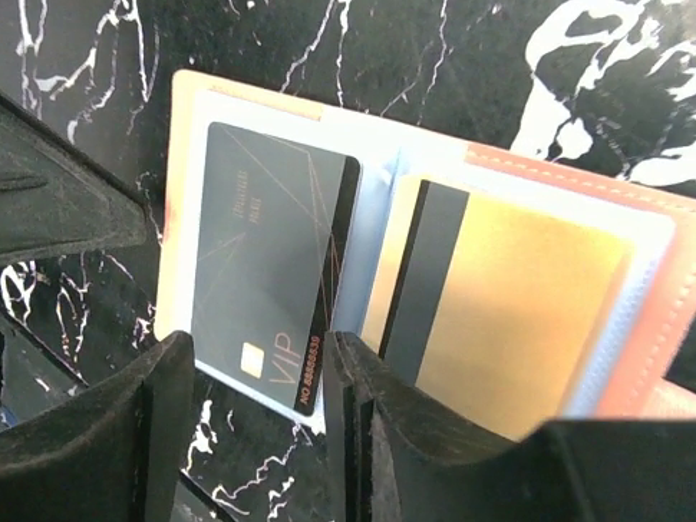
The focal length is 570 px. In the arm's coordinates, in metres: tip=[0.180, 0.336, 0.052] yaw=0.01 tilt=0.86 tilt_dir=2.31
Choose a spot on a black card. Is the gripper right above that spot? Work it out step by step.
Black card: at (279, 197)
Where the gripper would land: (315, 314)
Gap right in the picture ≈ -0.014 m
Gap up in the picture ≈ 0.034 m
Picture right, in the arm's axes = (cos(yaw), sin(yaw)) = (cos(0.01), sin(0.01)) = (1.000, 0.010)
Picture up, in the arm's axes = (-sin(yaw), cos(yaw)) = (-0.010, 1.000)
Move = gap right × picture right + gap up × picture up = -0.014 × (1.000, 0.010) + 0.034 × (-0.010, 1.000) = (-0.014, 0.034) m
New position = tip + move = (0.180, 0.336) + (-0.014, 0.034) = (0.166, 0.370) m
Distance to move = √((-0.014)² + 0.034²) = 0.037 m
Lined up (within 0.02 m)? 0.037 ≥ 0.02, so no
